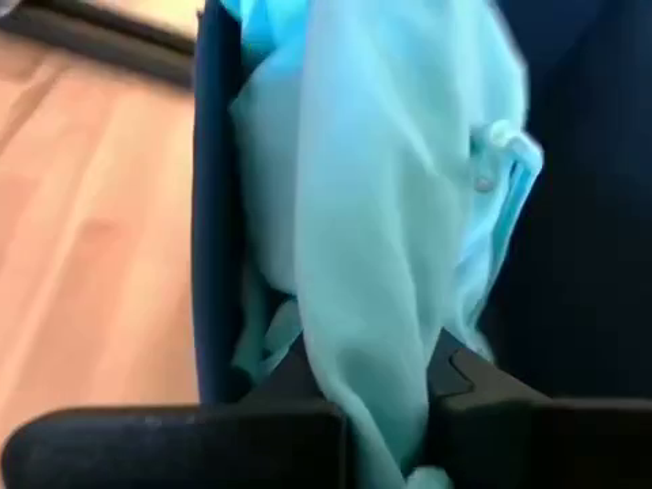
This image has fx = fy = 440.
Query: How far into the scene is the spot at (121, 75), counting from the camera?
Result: Approximately 466 millimetres
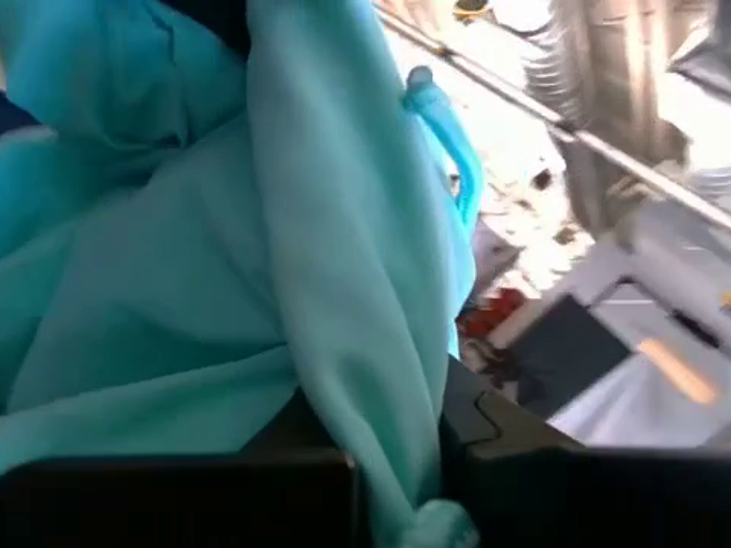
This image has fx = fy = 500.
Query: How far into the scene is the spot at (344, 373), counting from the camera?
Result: Approximately 72 millimetres
